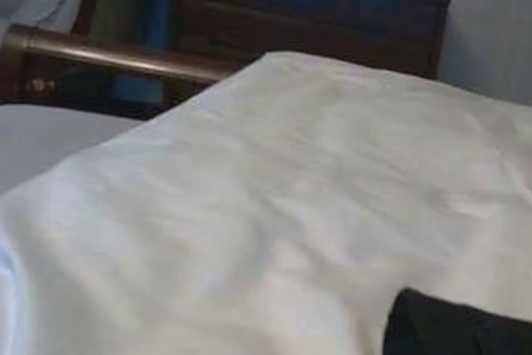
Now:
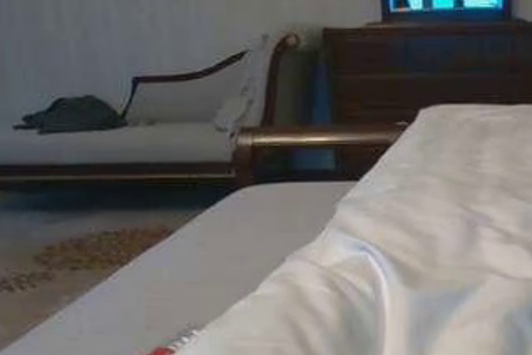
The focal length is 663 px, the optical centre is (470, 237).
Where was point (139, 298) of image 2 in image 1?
out of view
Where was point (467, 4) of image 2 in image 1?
out of view
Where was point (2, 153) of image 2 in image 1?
out of view
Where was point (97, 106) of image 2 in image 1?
out of view
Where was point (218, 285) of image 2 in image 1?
out of view
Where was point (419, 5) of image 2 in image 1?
out of view
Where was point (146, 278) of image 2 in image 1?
out of view
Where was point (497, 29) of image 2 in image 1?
out of view
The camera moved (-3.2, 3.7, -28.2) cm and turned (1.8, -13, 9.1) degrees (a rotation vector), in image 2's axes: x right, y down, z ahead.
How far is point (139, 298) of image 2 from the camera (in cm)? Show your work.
Same point in image 1: out of view, so can't triangulate
Estimated depth ~ 102.3 cm
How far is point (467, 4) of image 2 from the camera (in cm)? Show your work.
Same point in image 1: out of view, so can't triangulate
Estimated depth ~ 351.8 cm
